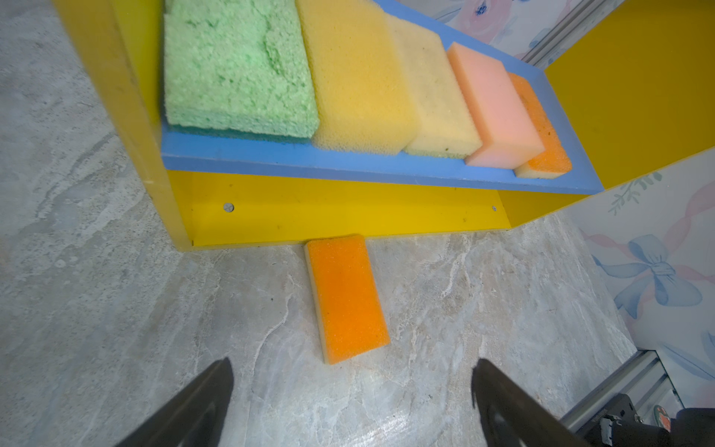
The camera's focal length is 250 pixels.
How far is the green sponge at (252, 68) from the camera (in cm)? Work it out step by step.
Actual size ~ 6.9 cm
Endpoints: (164, 68), (308, 68)
Apparent size = 308 - 164 = 144 px
Distance = focal length * actual size / apparent size = 250 * 6.9 / 144 = 12.0 cm
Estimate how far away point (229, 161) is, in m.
0.128
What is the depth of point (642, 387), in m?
0.474
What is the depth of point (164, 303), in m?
0.211
